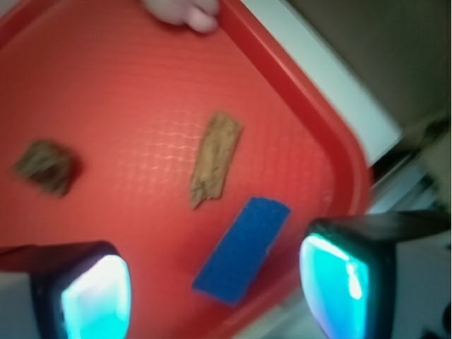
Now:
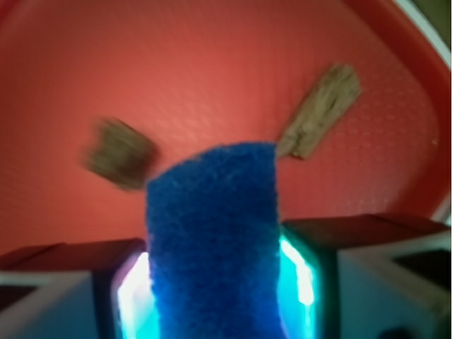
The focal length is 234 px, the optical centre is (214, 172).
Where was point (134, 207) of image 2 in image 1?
[53, 211]
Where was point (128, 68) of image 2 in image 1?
[70, 99]
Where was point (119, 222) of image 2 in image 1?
[39, 220]
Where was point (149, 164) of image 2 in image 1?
[69, 177]
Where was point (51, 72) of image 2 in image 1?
[16, 93]
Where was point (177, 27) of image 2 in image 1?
[114, 72]
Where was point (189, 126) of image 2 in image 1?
[108, 152]
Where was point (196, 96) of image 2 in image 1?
[118, 129]
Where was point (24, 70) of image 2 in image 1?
out of view
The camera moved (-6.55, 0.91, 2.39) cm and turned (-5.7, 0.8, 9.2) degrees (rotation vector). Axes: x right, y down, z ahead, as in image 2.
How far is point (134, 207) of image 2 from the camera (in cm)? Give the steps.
In image 1: (53, 211)
Lens distortion: too large to triangulate
Estimated depth ≈ 13.8 cm
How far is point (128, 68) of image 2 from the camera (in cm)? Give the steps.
In image 1: (70, 99)
Lens distortion: too large to triangulate
Estimated depth ≈ 13.4 cm
